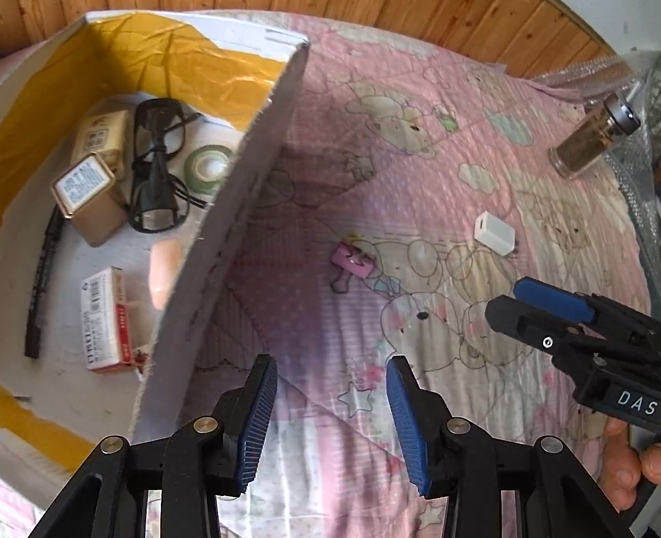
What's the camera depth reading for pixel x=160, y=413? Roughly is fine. I'd estimate 121 mm.
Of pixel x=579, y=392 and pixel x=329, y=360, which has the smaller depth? Going with pixel x=579, y=392.
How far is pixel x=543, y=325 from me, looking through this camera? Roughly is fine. Depth: 127 mm.
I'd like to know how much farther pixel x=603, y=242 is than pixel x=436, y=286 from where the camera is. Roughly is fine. By about 125 mm.
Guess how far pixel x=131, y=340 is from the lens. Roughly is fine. It's 186 mm away.
